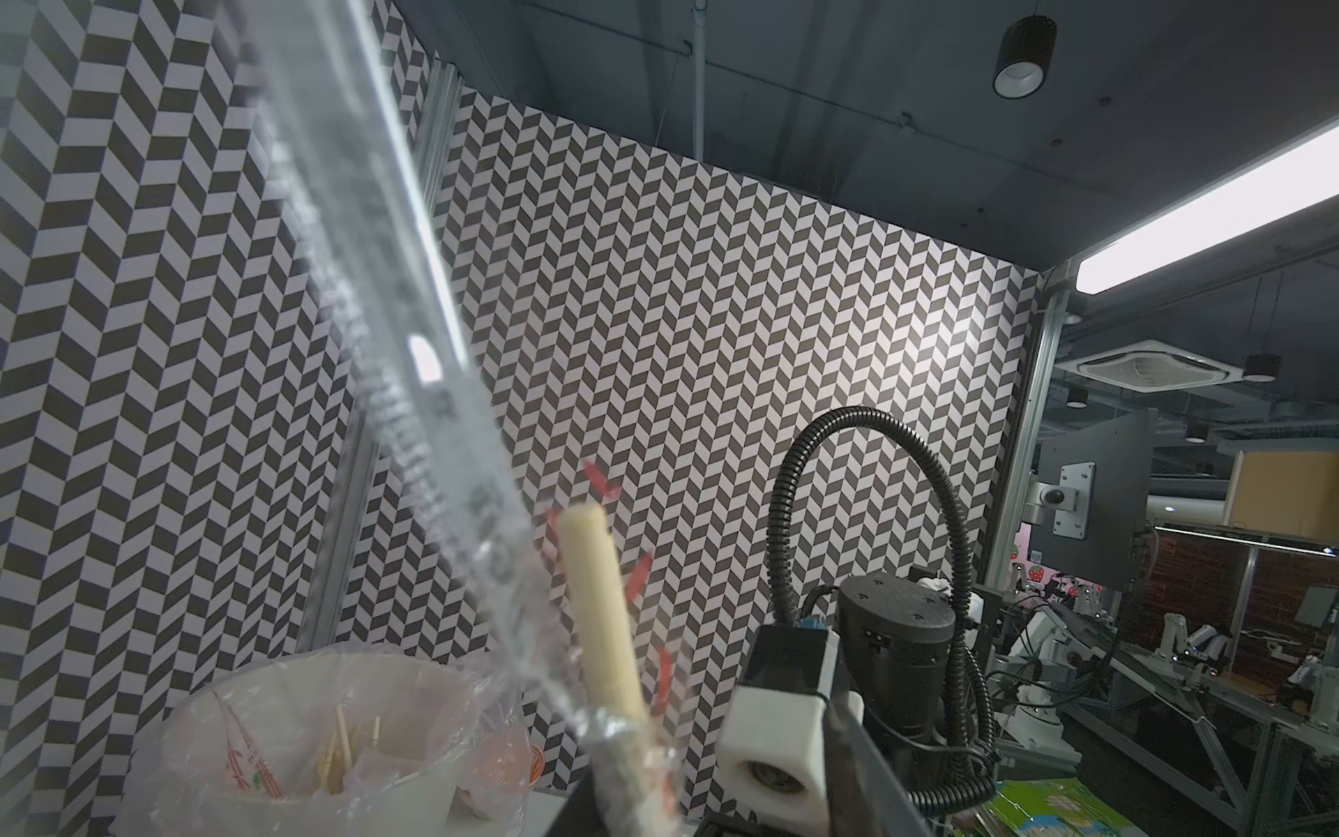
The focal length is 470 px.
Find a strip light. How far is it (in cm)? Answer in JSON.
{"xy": [1197, 222], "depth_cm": 52.1}
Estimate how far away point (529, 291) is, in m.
0.71
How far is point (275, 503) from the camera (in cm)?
57.9
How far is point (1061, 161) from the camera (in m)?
2.41
